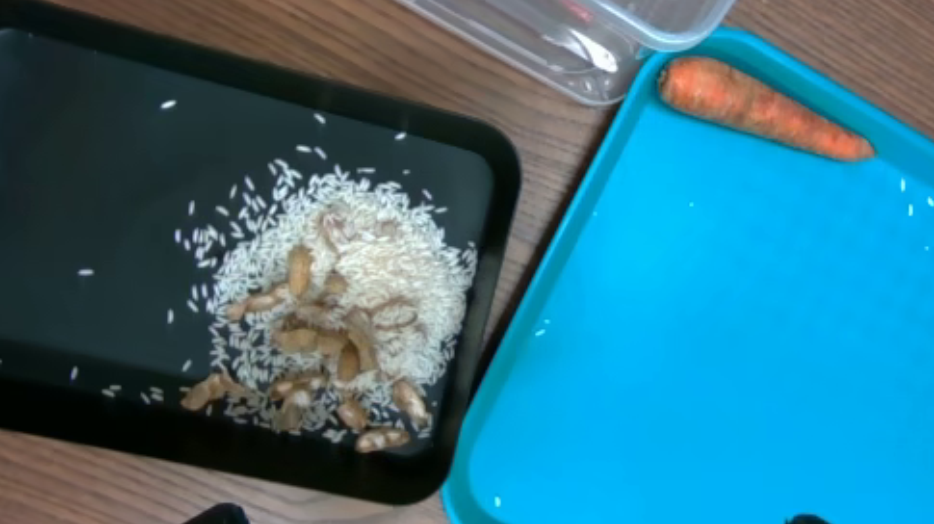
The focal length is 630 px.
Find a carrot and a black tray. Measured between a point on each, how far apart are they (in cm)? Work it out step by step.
Carrot: at (761, 112), depth: about 30.5 cm
Black tray: at (16, 259), depth: about 30.4 cm
Difference in the image plane: about 37.2 cm
Depth difference = 30.5 - 30.4 = 0.1 cm
Distance = sqrt(difference in the image plane^2 + depth difference^2) = sqrt(37.2^2 + 0.1^2) = 37.2 cm
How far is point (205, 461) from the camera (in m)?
0.313
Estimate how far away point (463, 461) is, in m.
0.339
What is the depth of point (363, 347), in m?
0.315
